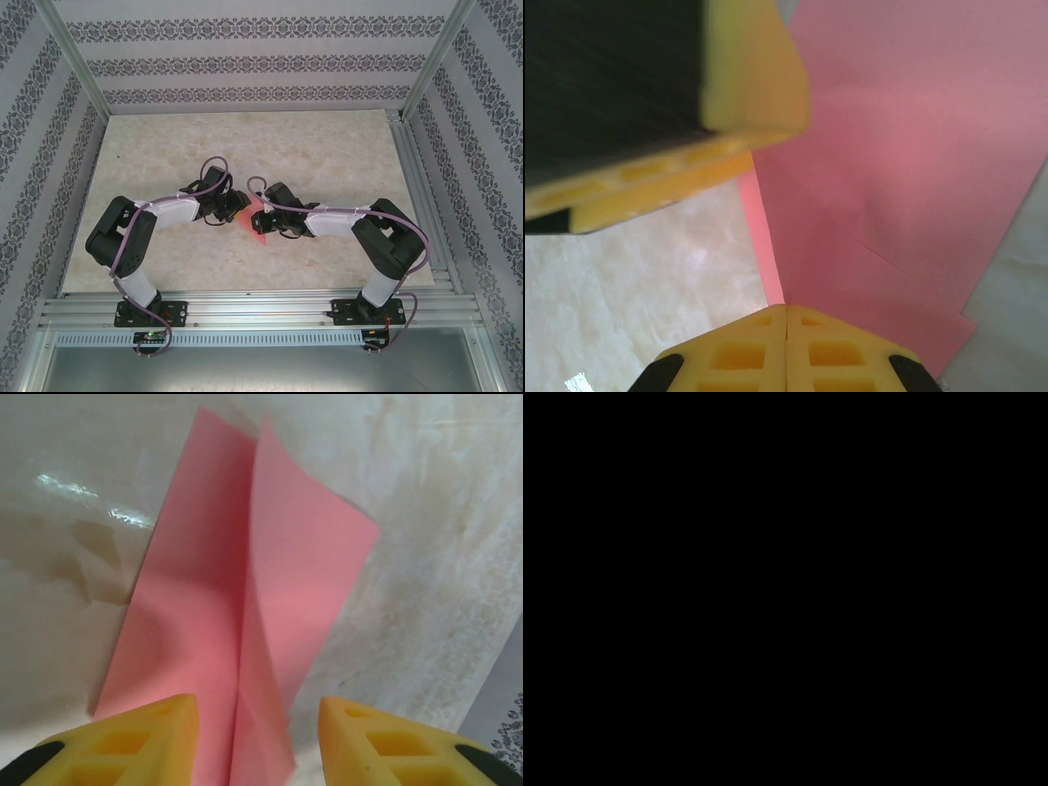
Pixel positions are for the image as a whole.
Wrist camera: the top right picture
Looking down the gripper's axis, how far ahead of the tips is the sheet at (917, 163)? Answer in a sentence.
Answer: Counting only the direction the gripper points, the sheet at (917, 163) is ahead of the jaw tips by 3.3 cm.
how far left-right is the sheet at (917, 163) relative to the hand
Answer in a sentence.
Answer: The left-right offset of the sheet at (917, 163) with respect to the end effector is 4.3 cm right.
Looking at the wrist feed, should the fingers be moved up or down to point at the sheet at (917, 163)? Answer in a sentence.
Answer: To point straight at the sheet at (917, 163), the robot's hand shifts in its camera picture up.
